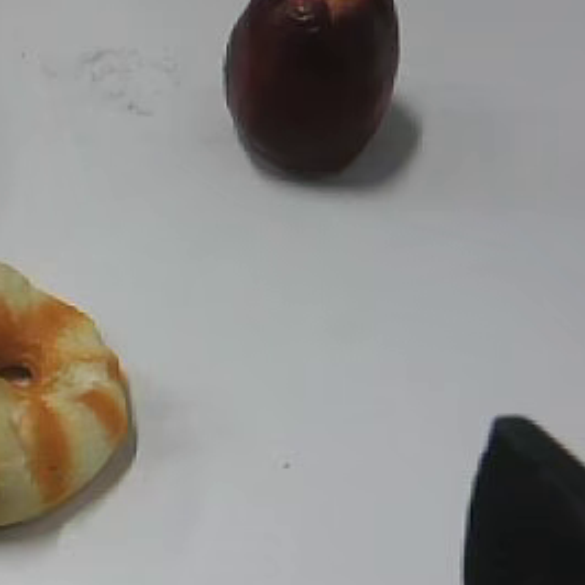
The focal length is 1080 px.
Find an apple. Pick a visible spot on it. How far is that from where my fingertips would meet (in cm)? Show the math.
Where the fingertips would meet: at (227, 514), depth ≈ 12.1 cm
Apple: at (313, 42), depth ≈ 40.4 cm
Ahead = object depth - fingertip depth = 40.4 - 12.1 = 28.3 cm
Right of the fingertips ≈ 2.9 cm
Down from the fingertips ≈ -11.7 cm
Total distance = sqrt(ahead^2 + right^2 + down^2) = sqrt(28.3^2 + 2.9^2 + (-11.7)^2) = 30.8 cm
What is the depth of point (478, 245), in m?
0.430
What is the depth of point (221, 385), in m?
0.396
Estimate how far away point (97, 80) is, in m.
0.506
